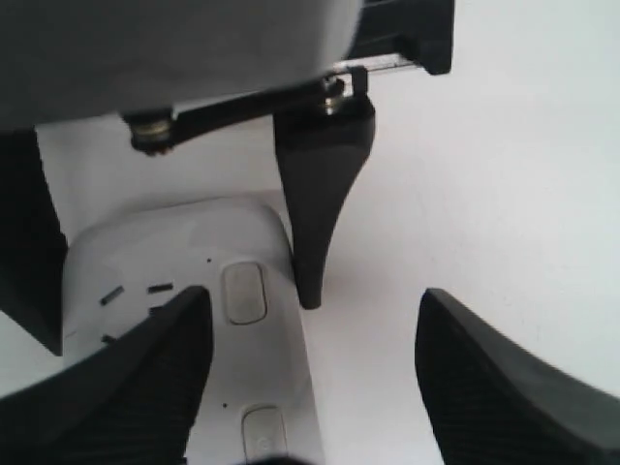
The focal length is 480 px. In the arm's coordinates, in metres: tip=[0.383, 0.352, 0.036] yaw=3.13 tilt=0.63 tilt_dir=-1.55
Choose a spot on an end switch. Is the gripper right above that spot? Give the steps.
End switch: at (244, 294)
Going straight down, the gripper lands at: (313, 347)
Gap right in the picture ≈ -0.022 m
Gap up in the picture ≈ 0.016 m
Picture right, in the arm's axes = (cos(yaw), sin(yaw)) = (cos(3.13), sin(3.13)) = (-1.000, 0.012)
Picture up, in the arm's axes = (-sin(yaw), cos(yaw)) = (-0.012, -1.000)
Move = gap right · picture right + gap up · picture up = -0.022 · (-1.000, 0.012) + 0.016 · (-0.012, -1.000) = (0.022, -0.016) m
Goal = tip + move = (0.383, 0.352) + (0.022, -0.016) = (0.405, 0.336) m
Length of the move = √(0.022² + (-0.016)²) = 0.027 m
Lined up (within 0.02 m)? 0.027 ≥ 0.02, so no
